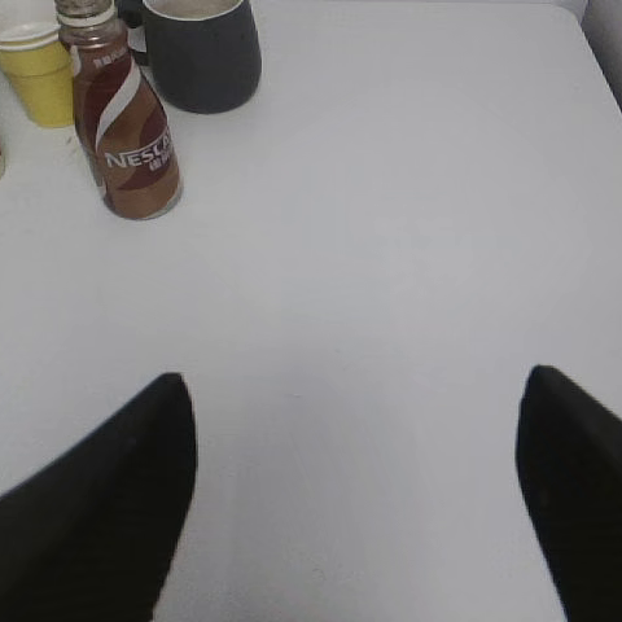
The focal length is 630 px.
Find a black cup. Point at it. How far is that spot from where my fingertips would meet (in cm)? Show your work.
Where the fingertips would meet: at (360, 420), depth ~ 12.1 cm
Black cup: at (204, 48), depth ~ 47.7 cm
Ahead = object depth - fingertip depth = 47.7 - 12.1 = 35.6 cm
Right of the fingertips ~ -12.0 cm
Down from the fingertips ~ -20.3 cm
Distance = sqrt(ahead**2 + right**2 + down**2) = sqrt(35.6**2 + (-12.0)**2 + (-20.3)**2) = 42.7 cm
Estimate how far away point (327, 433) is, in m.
0.361
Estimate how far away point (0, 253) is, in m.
0.429
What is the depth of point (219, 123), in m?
0.519
